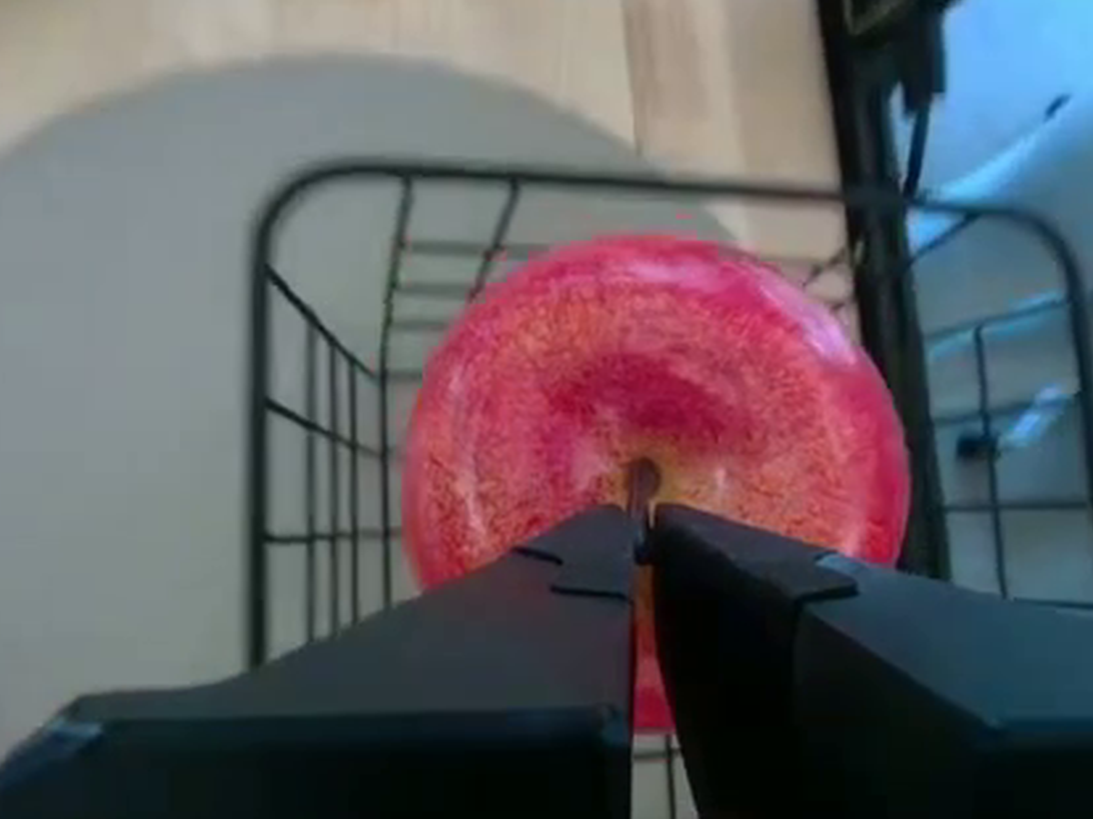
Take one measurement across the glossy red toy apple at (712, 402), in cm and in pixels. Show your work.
Physical span ≈ 7.3 cm
Endpoints: (406, 418), (889, 393)
Span in the image = √((889 − 406)² + (418 − 393)²) = 484 px
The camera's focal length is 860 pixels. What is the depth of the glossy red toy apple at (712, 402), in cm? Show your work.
Depth = focal length × physical span ÷ span in the image = 860 × 7.3 ÷ 484 = 13.0 cm
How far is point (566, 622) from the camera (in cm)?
5.9
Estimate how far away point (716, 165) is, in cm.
36.7
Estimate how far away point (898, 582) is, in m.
0.068
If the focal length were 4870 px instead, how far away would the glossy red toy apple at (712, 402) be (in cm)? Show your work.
Depth = focal length × physical span ÷ span in the image = 4870 × 7.3 ÷ 484 = 73.5 cm
